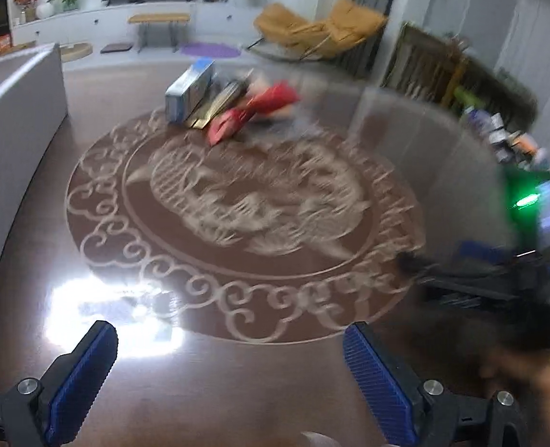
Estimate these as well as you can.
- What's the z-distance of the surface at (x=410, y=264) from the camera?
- approx. 9.9 in
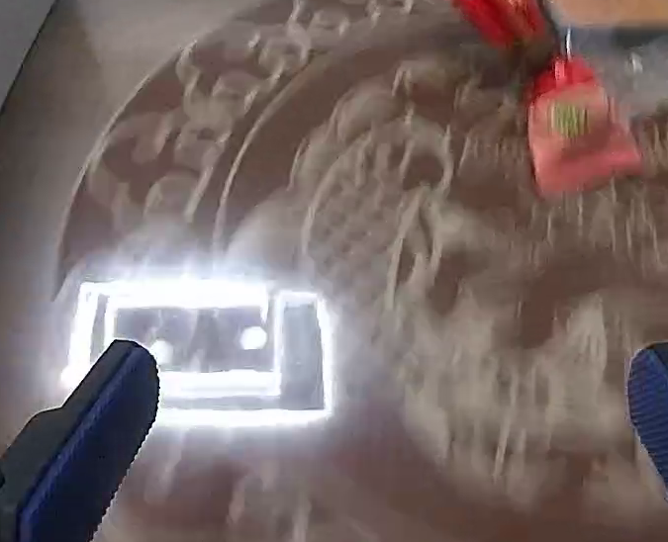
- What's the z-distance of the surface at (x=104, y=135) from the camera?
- approx. 8.3 in
